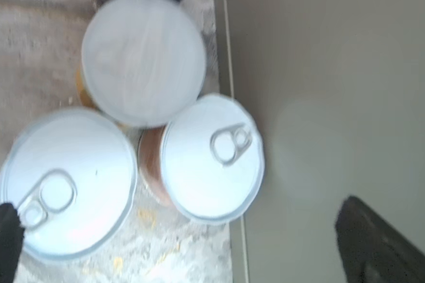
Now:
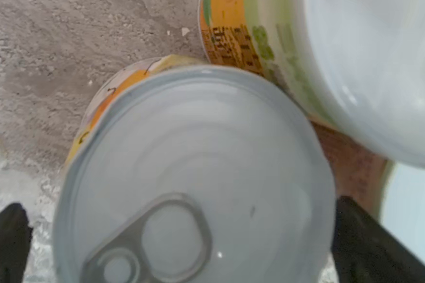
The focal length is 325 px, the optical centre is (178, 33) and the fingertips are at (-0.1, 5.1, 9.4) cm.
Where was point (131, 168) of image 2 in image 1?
[31, 163]
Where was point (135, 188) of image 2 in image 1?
[34, 171]
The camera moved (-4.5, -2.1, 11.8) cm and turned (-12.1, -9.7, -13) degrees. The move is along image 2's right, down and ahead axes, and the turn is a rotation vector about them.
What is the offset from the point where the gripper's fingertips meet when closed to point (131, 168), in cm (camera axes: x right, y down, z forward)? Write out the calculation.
Same point in image 1: (31, 163)
Lens distortion: small, but non-square pixels can throw off triangulation
Depth by eye ≈ 8.2 cm
Right of the camera ≈ -1.2 cm
Down from the camera ≈ 3.2 cm
From the fingertips = (right, down, depth) - fingertips = (-1.2, 3.2, 8.2) - (-0.1, 5.1, 9.4) = (-1.1, -1.9, -1.2) cm
Between the fingers? no
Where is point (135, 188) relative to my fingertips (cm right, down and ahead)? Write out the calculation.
Same point in image 1: (34, 171)
Lens distortion: small, but non-square pixels can throw off triangulation
Depth by eye ≈ 8.2 cm
Right of the camera ≈ -1.1 cm
Down from the camera ≈ 3.6 cm
From the fingertips = (right, down, depth) - fingertips = (-1.1, 3.6, 8.2) - (-0.1, 5.1, 9.4) = (-1.0, -1.5, -1.2) cm
Between the fingers? no
